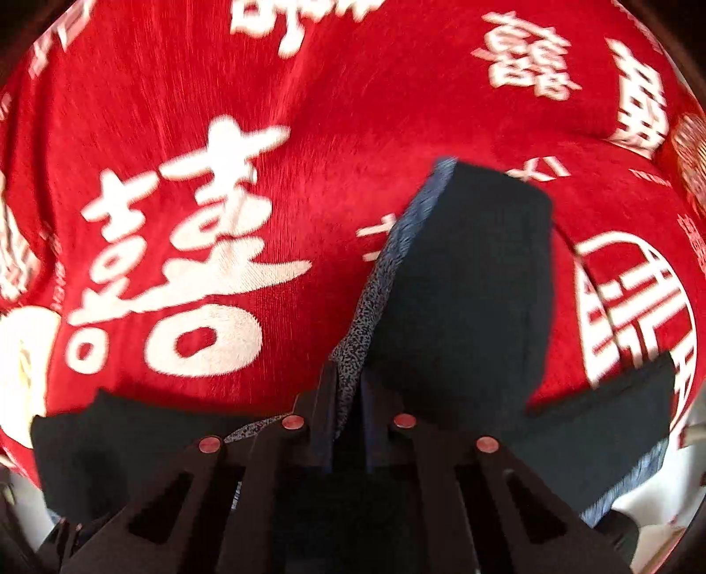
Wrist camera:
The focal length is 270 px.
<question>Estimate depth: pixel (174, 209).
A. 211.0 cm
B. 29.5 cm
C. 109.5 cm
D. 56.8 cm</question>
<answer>B</answer>
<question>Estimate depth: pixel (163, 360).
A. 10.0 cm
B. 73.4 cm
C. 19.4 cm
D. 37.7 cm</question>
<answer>C</answer>
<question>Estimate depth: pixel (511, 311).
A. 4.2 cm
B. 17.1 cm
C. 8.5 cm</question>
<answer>B</answer>
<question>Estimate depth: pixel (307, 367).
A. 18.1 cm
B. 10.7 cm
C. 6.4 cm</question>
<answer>A</answer>
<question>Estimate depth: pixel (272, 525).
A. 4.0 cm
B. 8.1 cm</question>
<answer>A</answer>
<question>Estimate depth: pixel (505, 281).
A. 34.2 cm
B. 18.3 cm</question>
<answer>B</answer>
